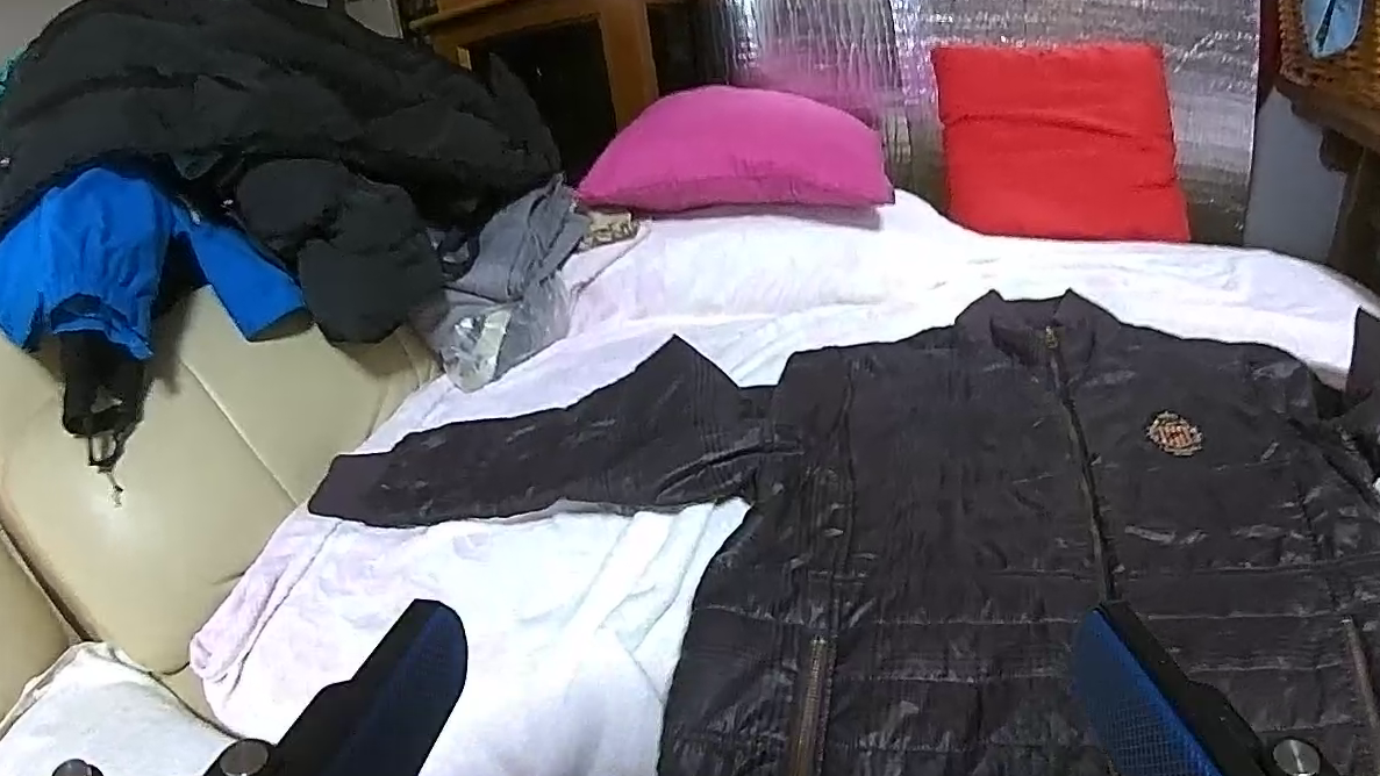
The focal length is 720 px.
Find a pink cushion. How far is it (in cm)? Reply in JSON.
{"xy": [734, 166], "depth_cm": 83.0}
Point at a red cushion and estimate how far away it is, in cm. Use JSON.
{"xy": [1059, 143], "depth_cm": 97.7}
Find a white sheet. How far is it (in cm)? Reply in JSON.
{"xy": [524, 602], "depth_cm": 45.6}
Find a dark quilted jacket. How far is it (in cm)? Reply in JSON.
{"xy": [1024, 567], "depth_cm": 39.7}
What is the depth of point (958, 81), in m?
1.061
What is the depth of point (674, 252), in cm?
87.4
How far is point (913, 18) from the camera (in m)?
1.072
